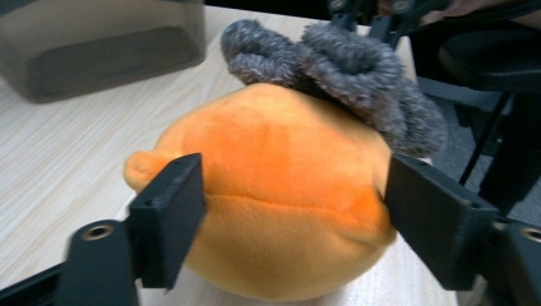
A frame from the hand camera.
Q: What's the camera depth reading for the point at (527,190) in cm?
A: The camera is separated from the point at (527,190) by 40.3 centimetres.
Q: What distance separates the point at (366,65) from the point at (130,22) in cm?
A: The estimated distance from the point at (130,22) to the point at (366,65) is 24.2 centimetres.
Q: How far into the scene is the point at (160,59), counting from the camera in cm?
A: The distance from the camera to the point at (160,59) comes out to 30.2 centimetres.
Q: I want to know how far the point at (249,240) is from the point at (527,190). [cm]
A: The distance from the point at (249,240) to the point at (527,190) is 49.8 centimetres.
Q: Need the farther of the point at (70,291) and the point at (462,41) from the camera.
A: Of the point at (70,291) and the point at (462,41), the one farther from the camera is the point at (462,41).
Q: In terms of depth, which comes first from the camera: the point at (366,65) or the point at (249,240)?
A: Looking at the point at (366,65) and the point at (249,240), what sits nearer the lens is the point at (249,240).
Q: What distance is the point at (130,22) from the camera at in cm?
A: Seen from the camera, the point at (130,22) lies at a depth of 26.3 centimetres.
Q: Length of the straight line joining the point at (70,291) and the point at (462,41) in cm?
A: From the point at (70,291) to the point at (462,41) it is 38.0 centimetres.
